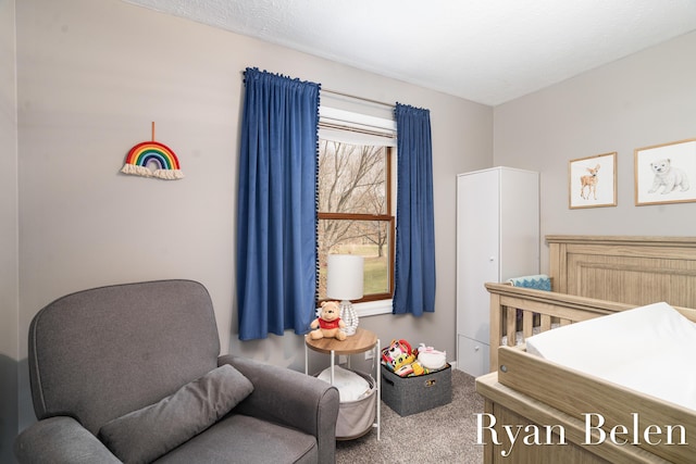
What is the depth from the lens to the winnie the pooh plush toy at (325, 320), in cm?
204.1
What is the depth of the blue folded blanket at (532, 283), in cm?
262.8
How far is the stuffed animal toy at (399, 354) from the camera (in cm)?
244.7
